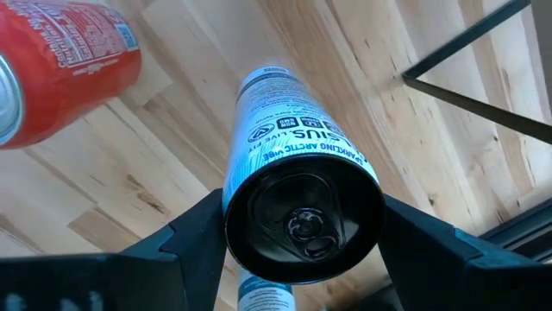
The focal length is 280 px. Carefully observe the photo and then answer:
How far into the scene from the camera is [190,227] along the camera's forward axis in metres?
0.071

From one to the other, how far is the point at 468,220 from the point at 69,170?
1.393ft

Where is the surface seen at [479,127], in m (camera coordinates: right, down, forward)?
(0.198, -0.028, 0.277)

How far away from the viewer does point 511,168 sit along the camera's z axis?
0.305 m

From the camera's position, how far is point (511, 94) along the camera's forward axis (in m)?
0.265

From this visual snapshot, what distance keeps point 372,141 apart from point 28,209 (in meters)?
0.328

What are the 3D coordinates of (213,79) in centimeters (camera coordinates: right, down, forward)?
(-5.5, -6.1, 22.7)

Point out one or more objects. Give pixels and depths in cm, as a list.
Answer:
- slim white-and-blue can (285,130): 9.7 cm

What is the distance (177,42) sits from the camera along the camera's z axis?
212 millimetres

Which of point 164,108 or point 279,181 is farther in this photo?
point 164,108

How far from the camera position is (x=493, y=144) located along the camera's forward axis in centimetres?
28.8

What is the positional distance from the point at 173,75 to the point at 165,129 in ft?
0.154

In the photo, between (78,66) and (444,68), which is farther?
(444,68)

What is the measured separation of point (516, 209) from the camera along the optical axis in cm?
33.3

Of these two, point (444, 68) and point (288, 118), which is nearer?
point (288, 118)

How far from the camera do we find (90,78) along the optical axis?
5.40 inches

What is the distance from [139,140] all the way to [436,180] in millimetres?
299

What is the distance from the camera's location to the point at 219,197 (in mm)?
96
